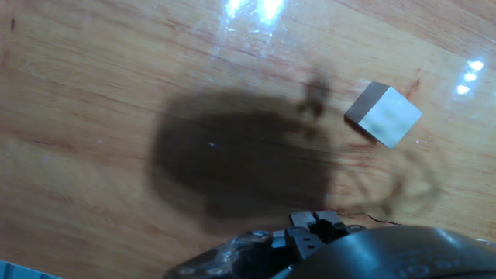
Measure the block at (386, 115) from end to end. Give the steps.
True size ~ 6.6 cm
Edge pixels: (360, 94), (406, 132)
Size in pixels = sqrt((406 - 360)**2 + (132 - 94)**2) = 60 px
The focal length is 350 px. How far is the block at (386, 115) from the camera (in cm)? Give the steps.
Distance = focal length * true size / size in pixels = 350 * 6.6 / 60 = 38.5 cm
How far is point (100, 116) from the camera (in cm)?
40.4
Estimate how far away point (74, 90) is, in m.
0.395
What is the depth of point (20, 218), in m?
0.431
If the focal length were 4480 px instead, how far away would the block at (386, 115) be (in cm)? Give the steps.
Distance = focal length * true size / size in pixels = 4480 * 6.6 / 60 = 492.8 cm
